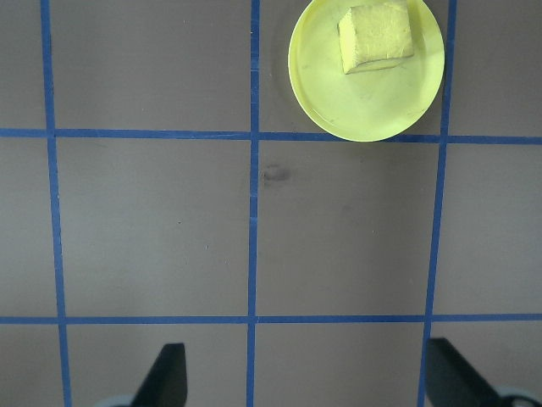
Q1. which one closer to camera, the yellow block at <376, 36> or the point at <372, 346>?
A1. The yellow block at <376, 36>, by the look of it.

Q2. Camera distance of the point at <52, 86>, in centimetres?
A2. That's 46.3 centimetres.

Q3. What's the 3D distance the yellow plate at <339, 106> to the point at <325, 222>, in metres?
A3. Close to 0.146 metres.

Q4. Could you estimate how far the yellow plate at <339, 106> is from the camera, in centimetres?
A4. Roughly 47.9 centimetres from the viewpoint.

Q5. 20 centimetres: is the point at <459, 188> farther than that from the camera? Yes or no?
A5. yes

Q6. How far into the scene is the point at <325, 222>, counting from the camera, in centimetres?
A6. Roughly 50.6 centimetres from the viewpoint.

